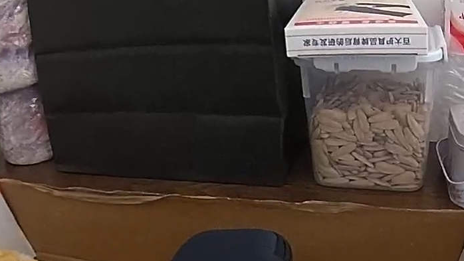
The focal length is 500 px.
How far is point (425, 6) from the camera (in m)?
0.43
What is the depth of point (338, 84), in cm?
37.3
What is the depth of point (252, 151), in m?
0.43
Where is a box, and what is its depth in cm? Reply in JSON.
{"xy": [367, 56], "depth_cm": 33.8}
